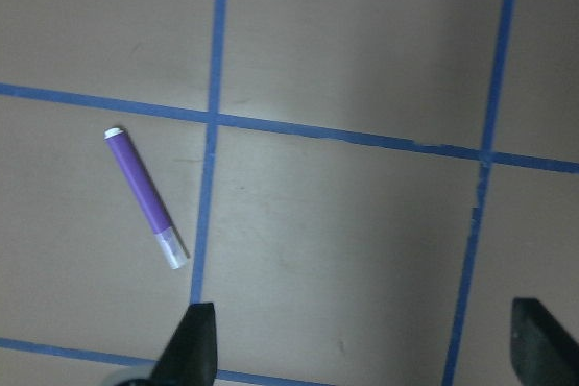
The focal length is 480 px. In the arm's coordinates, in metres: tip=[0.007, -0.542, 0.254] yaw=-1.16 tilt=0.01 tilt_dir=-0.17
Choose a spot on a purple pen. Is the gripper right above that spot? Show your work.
Purple pen: pixel (119, 143)
Spot straight below the gripper: (337, 171)
Offset right in the image: about -0.188 m
Offset up in the image: about 0.029 m
Image right, in the arm's axes = (cos(yaw), sin(yaw)) = (cos(-1.16), sin(-1.16)) = (0.399, -0.917)
Image up, in the arm's axes = (-sin(yaw), cos(yaw)) = (0.917, 0.399)
Move = offset right * image right + offset up * image up = -0.188 * (0.399, -0.917) + 0.029 * (0.917, 0.399) = (-0.048, 0.184) m
Target = tip + move = (0.007, -0.542) + (-0.048, 0.184) = (-0.041, -0.358) m
Length of the move = sqrt((-0.048)^2 + 0.184^2) = 0.190 m
Lined up (within 0.02 m)? 0.190 >= 0.02, so no
